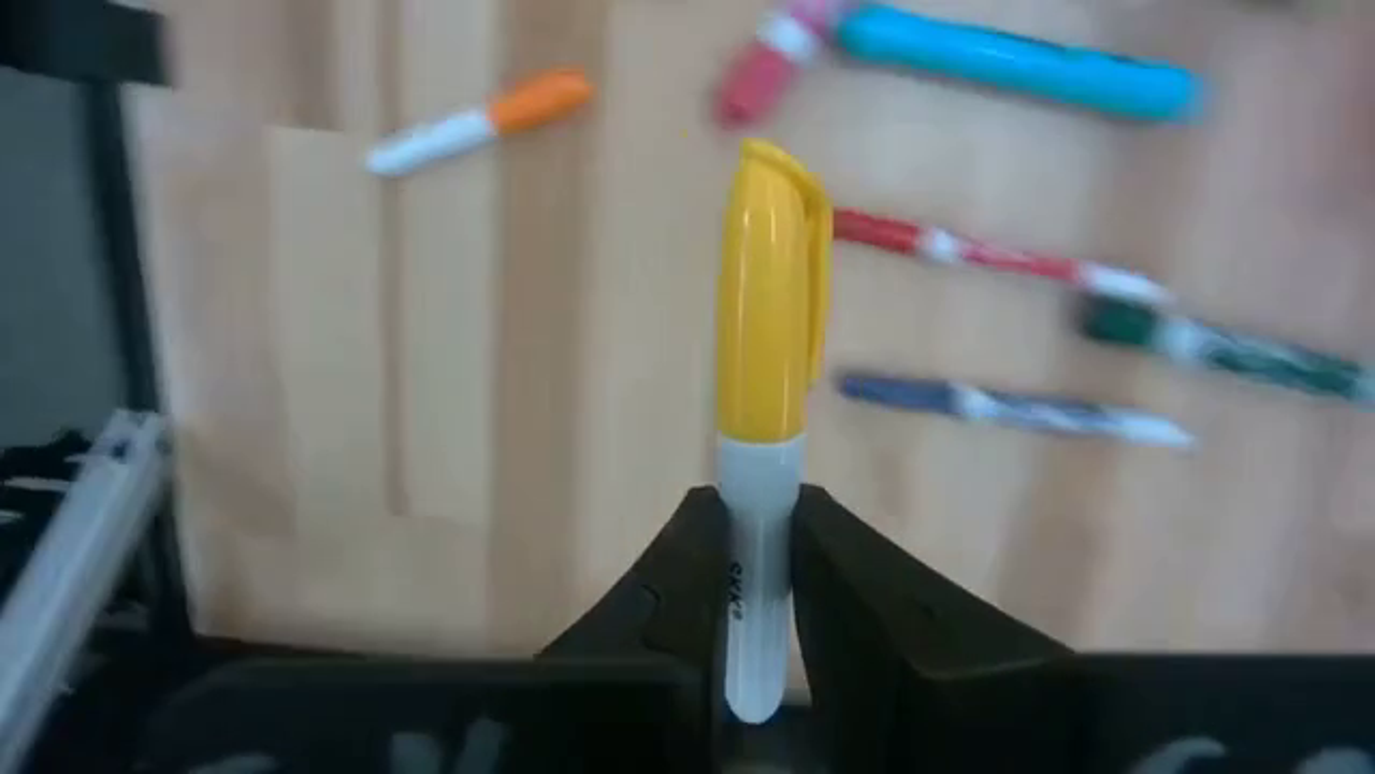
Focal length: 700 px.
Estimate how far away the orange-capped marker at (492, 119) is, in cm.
25.7
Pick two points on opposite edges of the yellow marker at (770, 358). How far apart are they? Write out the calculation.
Real size ≈ 8.1 cm
Edges: (758, 721), (778, 150)
Apparent size = √((778 − 758)² + (721 − 150)²) = 571 px
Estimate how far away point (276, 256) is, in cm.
26.6
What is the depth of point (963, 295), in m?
0.253
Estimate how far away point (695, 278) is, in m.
0.260
